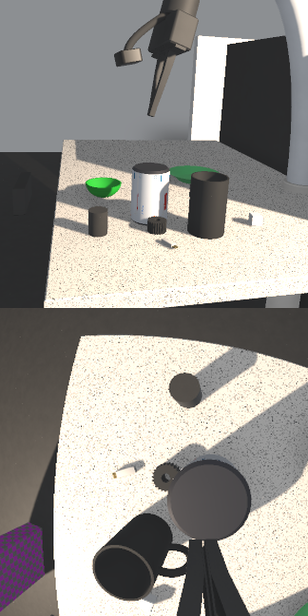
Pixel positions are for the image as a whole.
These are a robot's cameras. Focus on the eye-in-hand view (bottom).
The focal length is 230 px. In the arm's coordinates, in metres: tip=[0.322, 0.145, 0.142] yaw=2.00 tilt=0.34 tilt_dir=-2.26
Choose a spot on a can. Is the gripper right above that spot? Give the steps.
Can: at (209, 498)
Where the gripper would land: (208, 496)
Gap right in the image ≈ 0.001 m
Gap up in the image ≈ -0.003 m
Image right, in the arm's axes = (cos(yaw), sin(yaw)) = (cos(2.00), sin(2.00)) = (-0.416, 0.909)
Image up, in the arm's axes = (-sin(yaw), cos(yaw)) = (-0.909, -0.416)
Move = gap right × image right + gap up × image up = 0.001 × (-0.416, 0.909) + (-0.003) × (-0.909, -0.416) = (0.002, 0.002) m
Goal = tip + move = (0.322, 0.145) + (0.002, 0.002) = (0.324, 0.147) m
Length of the move = √(0.002² + 0.002²) = 0.003 m
Lined up (within 0.02 m)? 0.003 < 0.02, so yes
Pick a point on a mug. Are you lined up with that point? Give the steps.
Mug: at (129, 568)
Where the gripper would land: (208, 496)
Gap right in the image ≈ -0.102 m
Gap up in the image ≈ -0.114 m
Image right, in the arm's axes = (cos(yaw), sin(yaw)) = (cos(2.00), sin(2.00)) = (-0.416, 0.909)
Image up, in the arm's axes = (-sin(yaw), cos(yaw)) = (-0.909, -0.416)
Move = gap right × image right + gap up × image up = -0.102 × (-0.416, 0.909) + (-0.114) × (-0.909, -0.416) = (0.146, -0.045) m
Goal = tip + move = (0.322, 0.145) + (0.146, -0.045) = (0.468, 0.100) m
Length of the move = √(0.146² + (-0.045)²) = 0.153 m
Lined up (within 0.02 m)? 0.153 ≥ 0.02, so no
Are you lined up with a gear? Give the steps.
Gear: at (159, 475)
Where the gripper would land: (208, 496)
Gap right in the image ≈ -0.061 m
Gap up in the image ≈ 0.005 m
Image right, in the arm's axes = (cos(yaw), sin(yaw)) = (cos(2.00), sin(2.00)) = (-0.416, 0.909)
Image up, in the arm's axes = (-sin(yaw), cos(yaw)) = (-0.909, -0.416)
Move = gap right × image right + gap up × image up = -0.061 × (-0.416, 0.909) + 0.005 × (-0.909, -0.416) = (0.021, -0.058) m
Goal = tip + move = (0.322, 0.145) + (0.021, -0.058) = (0.343, 0.087) m
Length of the move = √(0.021² + (-0.058)²) = 0.062 m
Lined up (within 0.02 m)? 0.062 ≥ 0.02, so no
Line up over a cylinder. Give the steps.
Cylinder: at (186, 390)
Where the gripper would land: (208, 496)
Gap right in the image ≈ -0.025 m
Gap up in the image ≈ 0.104 m
Image right, in the arm's axes = (cos(yaw), sin(yaw)) = (cos(2.00), sin(2.00)) = (-0.416, 0.909)
Image up, in the arm's axes = (-sin(yaw), cos(yaw)) = (-0.909, -0.416)
Move = gap right × image right + gap up × image up = -0.025 × (-0.416, 0.909) + 0.104 × (-0.909, -0.416) = (-0.084, -0.066) m
Goal = tip + move = (0.322, 0.145) + (-0.084, -0.066) = (0.238, 0.079) m
Length of the move = √((-0.084)² + (-0.066)²) = 0.107 m
Lined up already (within 0.02 m)? 0.107 ≥ 0.02, so no
